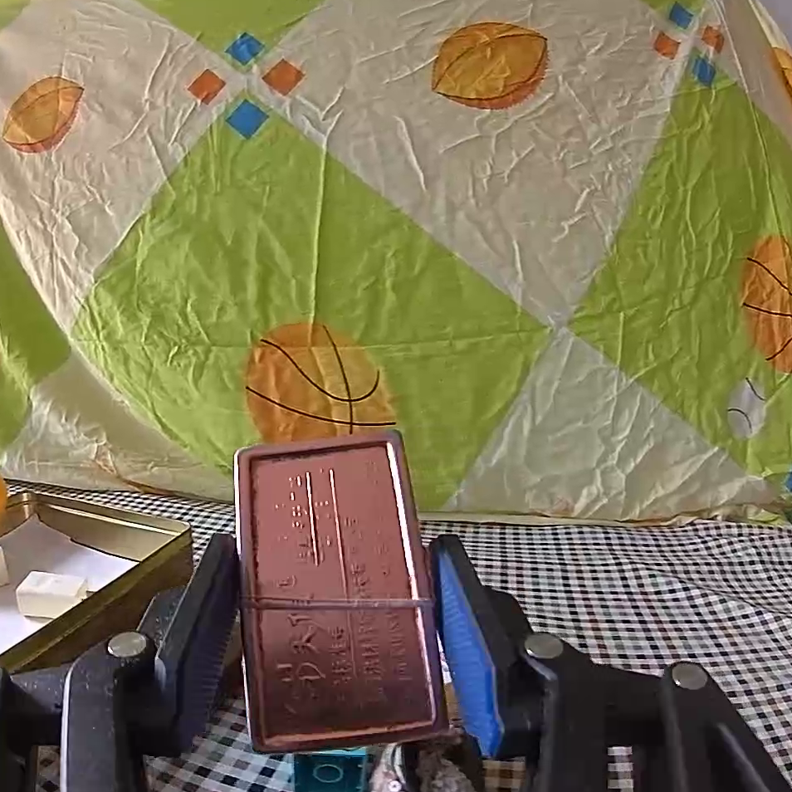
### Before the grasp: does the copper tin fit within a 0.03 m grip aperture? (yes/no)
no

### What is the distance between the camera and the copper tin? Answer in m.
about 0.097 m

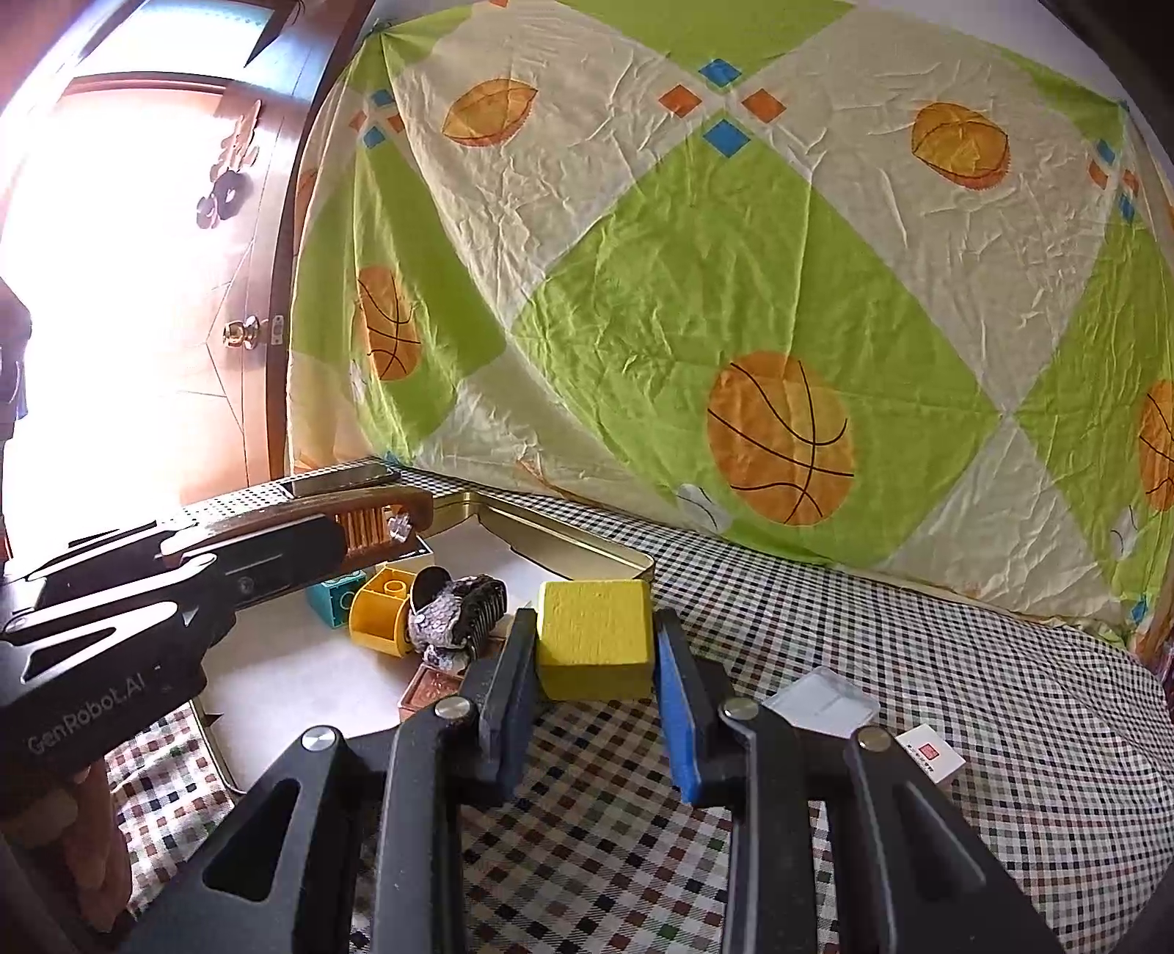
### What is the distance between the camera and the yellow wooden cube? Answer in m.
about 0.108 m

